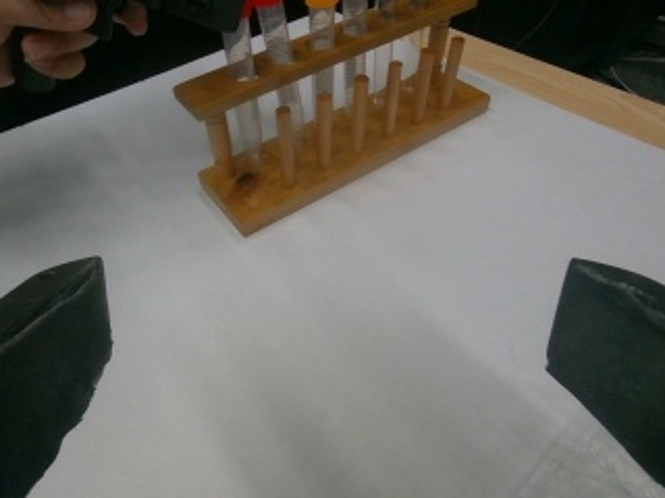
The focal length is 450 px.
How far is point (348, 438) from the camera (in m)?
0.214
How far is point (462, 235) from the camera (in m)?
0.292
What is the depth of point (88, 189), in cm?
35.7
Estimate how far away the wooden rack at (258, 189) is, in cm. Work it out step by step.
Actual span ~ 19.2 cm
Edges: (214, 158), (457, 66)
Span in the image = sqrt((457 - 214)**2 + (158 - 66)**2) = 260 px
Distance = focal length * actual span / span in the image = 450 * 19.2 / 260 = 33.2 cm
